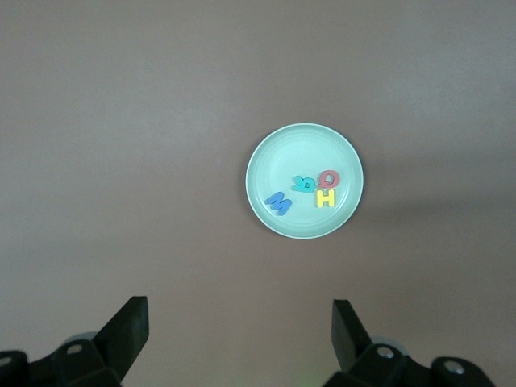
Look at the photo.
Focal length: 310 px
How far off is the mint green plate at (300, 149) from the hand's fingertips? 41 centimeters from the fingertips.
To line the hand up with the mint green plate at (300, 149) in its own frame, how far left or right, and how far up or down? The gripper should go 8 centimeters right and 11 centimeters up.
